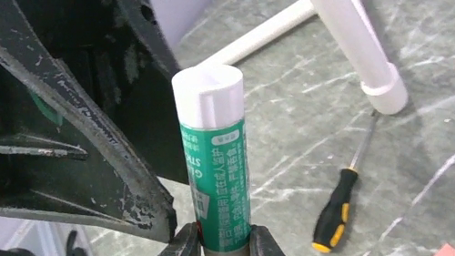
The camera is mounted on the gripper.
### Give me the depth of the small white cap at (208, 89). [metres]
Approximately 0.104 m.

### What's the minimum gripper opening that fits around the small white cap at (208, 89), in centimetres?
Approximately 1.9 cm.

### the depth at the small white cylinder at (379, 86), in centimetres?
Approximately 35.6 cm.

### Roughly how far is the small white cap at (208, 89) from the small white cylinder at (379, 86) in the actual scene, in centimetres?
Approximately 29.2 cm.

